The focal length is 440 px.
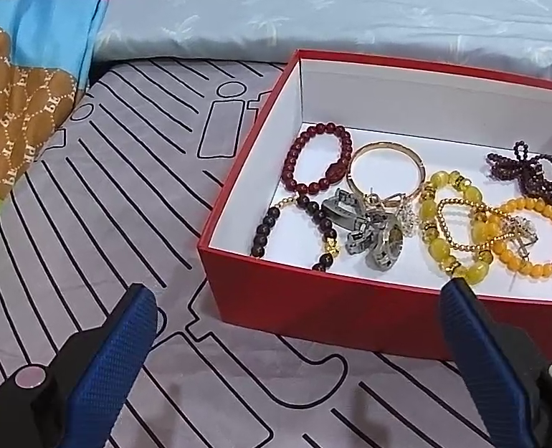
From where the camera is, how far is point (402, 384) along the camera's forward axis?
20.2 cm

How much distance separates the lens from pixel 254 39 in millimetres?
380

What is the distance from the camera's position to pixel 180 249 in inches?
10.49

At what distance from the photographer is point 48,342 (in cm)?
22.4

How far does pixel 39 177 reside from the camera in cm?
31.6

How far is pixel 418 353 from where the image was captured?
20.5 centimetres

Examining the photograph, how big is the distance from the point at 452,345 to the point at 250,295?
110mm

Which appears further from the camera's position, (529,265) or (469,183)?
(469,183)

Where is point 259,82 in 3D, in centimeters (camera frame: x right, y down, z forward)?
(-1.6, -12.6, 38.1)

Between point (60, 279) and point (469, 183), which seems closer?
point (60, 279)

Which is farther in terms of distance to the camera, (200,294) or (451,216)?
(451,216)

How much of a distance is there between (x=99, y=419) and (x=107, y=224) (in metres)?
0.219

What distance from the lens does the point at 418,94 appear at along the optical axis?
0.293 metres

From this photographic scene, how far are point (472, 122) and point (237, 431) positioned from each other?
0.257 metres

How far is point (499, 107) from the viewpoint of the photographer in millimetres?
281

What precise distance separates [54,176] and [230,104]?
6.26 inches

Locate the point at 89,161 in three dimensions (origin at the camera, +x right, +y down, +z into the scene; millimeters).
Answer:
(-148, -46, 326)

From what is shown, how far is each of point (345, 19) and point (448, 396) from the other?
34.2cm

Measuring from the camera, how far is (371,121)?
321mm

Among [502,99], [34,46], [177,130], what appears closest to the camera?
[502,99]

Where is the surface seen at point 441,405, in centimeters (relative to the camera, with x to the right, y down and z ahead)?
(7.8, 9.1, 19.2)

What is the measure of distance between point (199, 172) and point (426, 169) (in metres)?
0.161

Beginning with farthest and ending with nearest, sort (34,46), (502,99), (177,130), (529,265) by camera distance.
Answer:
1. (34,46)
2. (177,130)
3. (502,99)
4. (529,265)
